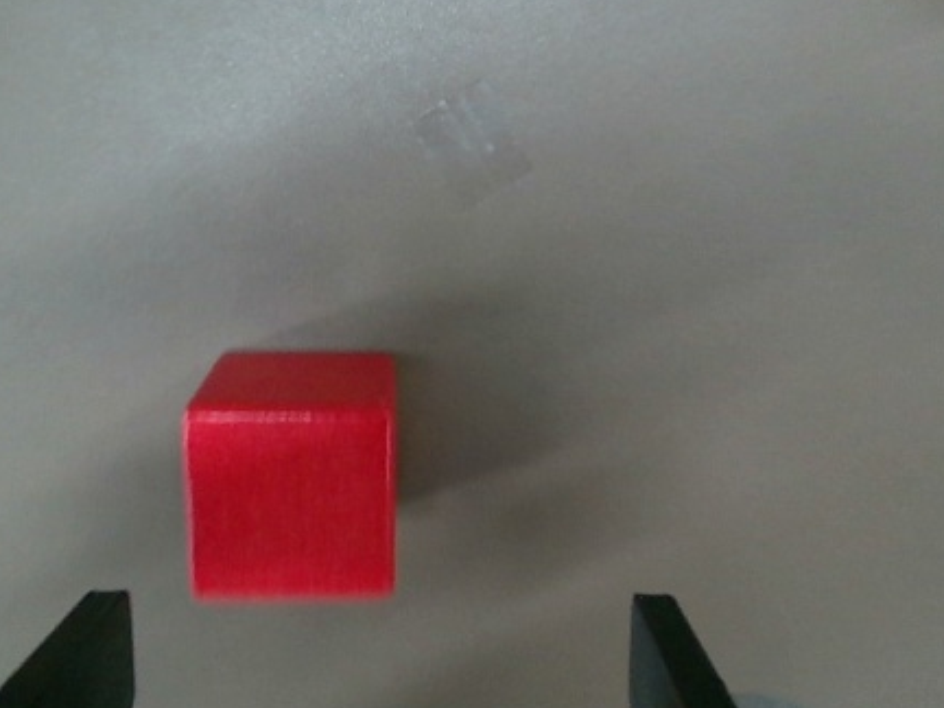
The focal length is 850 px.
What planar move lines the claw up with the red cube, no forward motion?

left: 2.5 centimetres, up: 1.7 centimetres

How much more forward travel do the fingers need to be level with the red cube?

3.7 centimetres

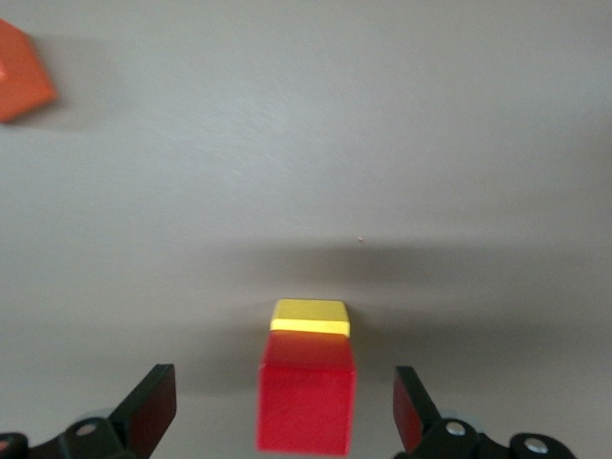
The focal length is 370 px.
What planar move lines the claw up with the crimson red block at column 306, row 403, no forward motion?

right: 0.9 centimetres, down: 3.0 centimetres

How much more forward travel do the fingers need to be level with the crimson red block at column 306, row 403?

2.8 centimetres

